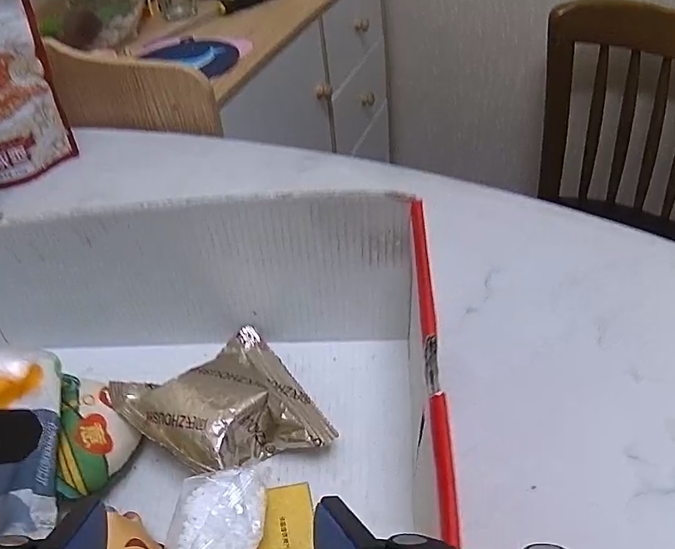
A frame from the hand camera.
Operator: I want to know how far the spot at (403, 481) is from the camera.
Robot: 32.0 cm
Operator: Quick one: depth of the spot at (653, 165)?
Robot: 97.5 cm
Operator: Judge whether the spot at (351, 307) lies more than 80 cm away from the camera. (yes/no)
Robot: no
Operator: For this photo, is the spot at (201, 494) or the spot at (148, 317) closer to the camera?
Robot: the spot at (201, 494)
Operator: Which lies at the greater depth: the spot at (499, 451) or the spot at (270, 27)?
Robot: the spot at (270, 27)
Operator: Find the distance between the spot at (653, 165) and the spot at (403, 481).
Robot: 89.1 cm
